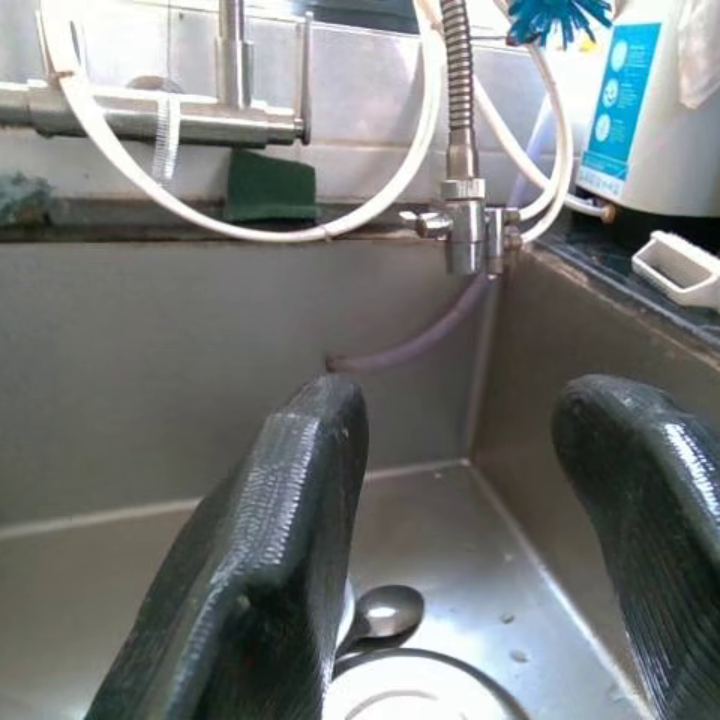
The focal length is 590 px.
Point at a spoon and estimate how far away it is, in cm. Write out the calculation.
Position in the image: (389, 611)
Edge pixels: (372, 590), (383, 644)
Size in pixels = √((383 - 372)² + (644 - 590)²) = 55 px
Actual size ≈ 3.8 cm
Depth = focal length · actual size / size in pixels = 590 · 3.8 / 55 = 40.8 cm
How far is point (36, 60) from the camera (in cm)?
33.8
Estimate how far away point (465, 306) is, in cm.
47.6
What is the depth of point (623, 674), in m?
0.38
